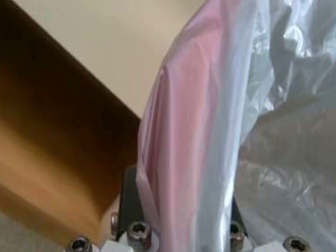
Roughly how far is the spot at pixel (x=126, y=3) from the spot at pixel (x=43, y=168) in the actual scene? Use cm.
30.3 centimetres.
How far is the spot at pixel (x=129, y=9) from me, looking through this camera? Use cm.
28.9 centimetres.
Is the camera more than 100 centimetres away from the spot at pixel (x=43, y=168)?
No.
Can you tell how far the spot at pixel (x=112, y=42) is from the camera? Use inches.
12.1 inches.
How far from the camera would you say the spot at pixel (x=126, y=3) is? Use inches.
11.2 inches.
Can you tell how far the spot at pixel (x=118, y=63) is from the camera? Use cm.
32.1 centimetres.
